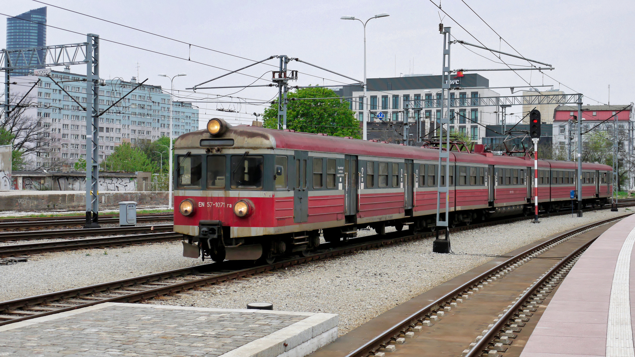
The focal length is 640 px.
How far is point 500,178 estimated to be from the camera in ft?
99.0

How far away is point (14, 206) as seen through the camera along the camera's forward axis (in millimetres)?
35219

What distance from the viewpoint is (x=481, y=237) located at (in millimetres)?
22719

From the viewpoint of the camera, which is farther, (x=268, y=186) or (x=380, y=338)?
(x=268, y=186)

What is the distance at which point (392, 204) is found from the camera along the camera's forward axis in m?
20.1

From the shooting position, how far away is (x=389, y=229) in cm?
2642

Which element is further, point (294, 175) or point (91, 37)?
point (91, 37)

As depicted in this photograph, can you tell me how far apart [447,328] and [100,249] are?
39.3 feet

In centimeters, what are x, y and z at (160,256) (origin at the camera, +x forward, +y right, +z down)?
(1667, -410, 202)

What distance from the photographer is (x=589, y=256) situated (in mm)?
16031

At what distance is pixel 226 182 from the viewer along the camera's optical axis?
45.6 ft

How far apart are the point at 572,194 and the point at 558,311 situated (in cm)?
3109

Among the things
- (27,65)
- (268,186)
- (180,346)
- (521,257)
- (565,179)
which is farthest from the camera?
(565,179)

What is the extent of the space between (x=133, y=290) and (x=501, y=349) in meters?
6.51

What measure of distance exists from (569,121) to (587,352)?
48.6m

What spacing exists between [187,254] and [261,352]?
8.18 meters

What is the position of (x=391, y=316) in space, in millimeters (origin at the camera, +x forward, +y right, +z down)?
(9461, 1102, 2040)

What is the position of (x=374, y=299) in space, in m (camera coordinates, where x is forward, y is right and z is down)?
(10.98, 0.98, 2.08)

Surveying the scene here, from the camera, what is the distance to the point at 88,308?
8633 millimetres

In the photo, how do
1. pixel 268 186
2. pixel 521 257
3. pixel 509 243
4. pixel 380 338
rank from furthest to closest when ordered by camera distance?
pixel 509 243
pixel 521 257
pixel 268 186
pixel 380 338

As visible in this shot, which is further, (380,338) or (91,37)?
(91,37)

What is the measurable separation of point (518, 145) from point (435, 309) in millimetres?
44405

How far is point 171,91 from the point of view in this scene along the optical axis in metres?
39.9
